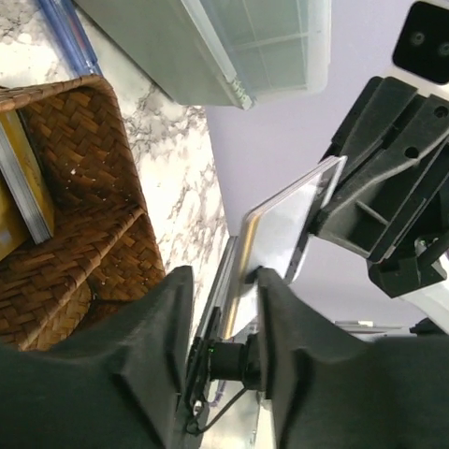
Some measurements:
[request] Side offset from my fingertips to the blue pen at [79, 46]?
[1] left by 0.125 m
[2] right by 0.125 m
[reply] [1]
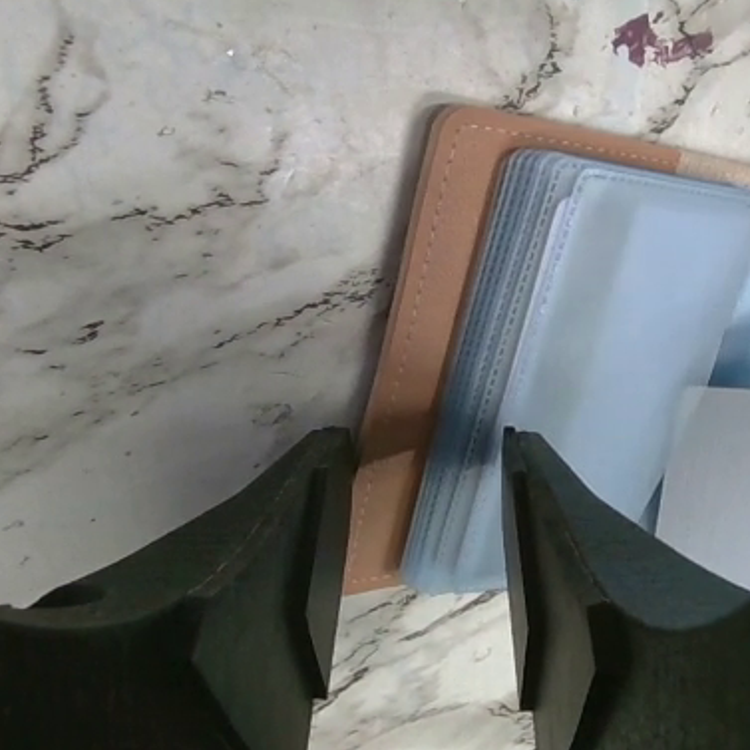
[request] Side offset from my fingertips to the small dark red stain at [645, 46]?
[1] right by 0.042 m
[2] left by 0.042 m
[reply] [1]
